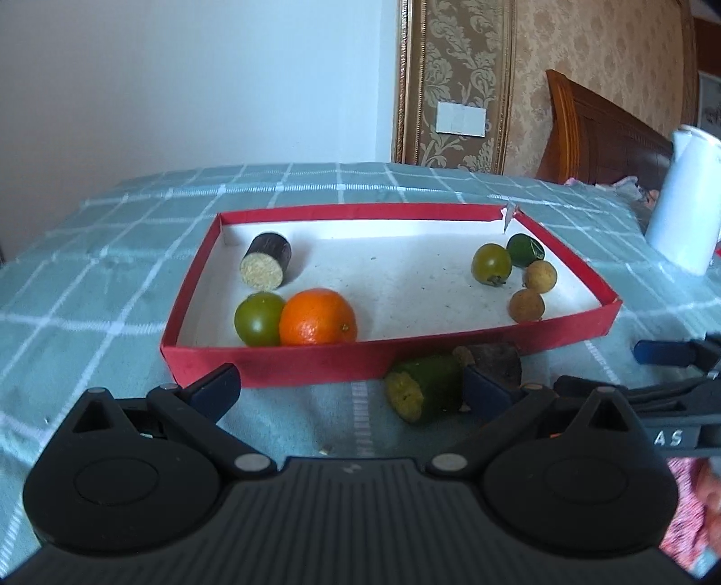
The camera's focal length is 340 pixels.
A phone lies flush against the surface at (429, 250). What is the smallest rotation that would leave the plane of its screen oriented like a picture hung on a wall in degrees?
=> 87
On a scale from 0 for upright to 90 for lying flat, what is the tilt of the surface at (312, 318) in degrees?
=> 54
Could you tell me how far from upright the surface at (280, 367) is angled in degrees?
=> 8
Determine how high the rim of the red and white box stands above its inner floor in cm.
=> 3.2
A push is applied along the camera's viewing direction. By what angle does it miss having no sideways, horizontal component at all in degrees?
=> 56
